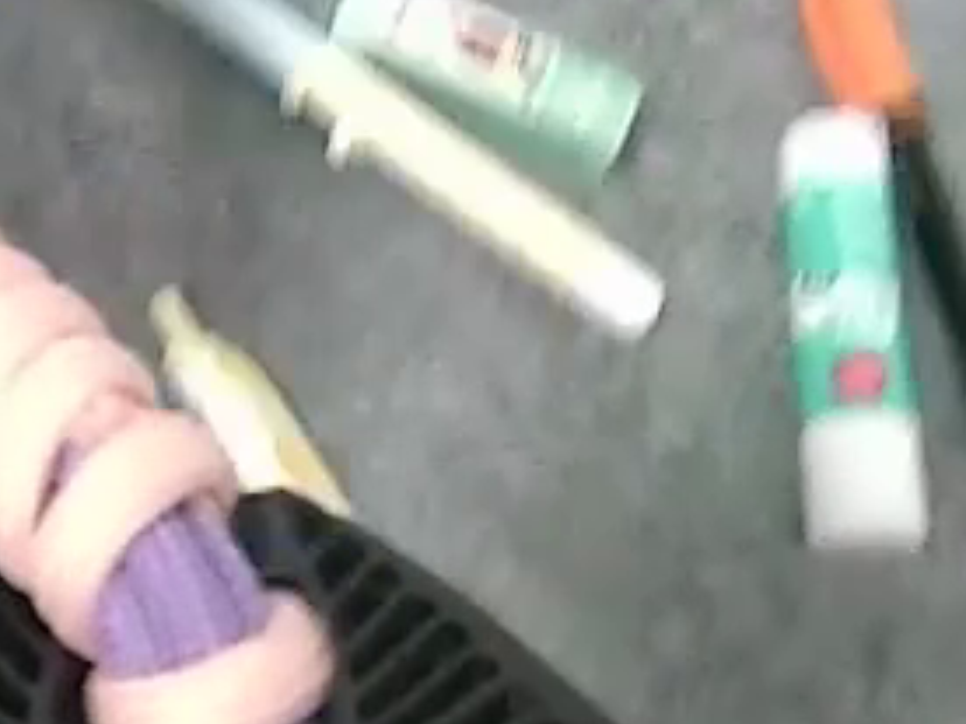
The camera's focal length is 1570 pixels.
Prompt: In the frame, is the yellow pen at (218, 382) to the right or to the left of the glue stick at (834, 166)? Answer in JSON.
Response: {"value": "left"}

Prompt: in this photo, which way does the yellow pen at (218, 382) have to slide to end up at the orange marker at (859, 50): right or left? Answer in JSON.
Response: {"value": "right"}

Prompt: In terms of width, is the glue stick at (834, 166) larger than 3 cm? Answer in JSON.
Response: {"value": false}

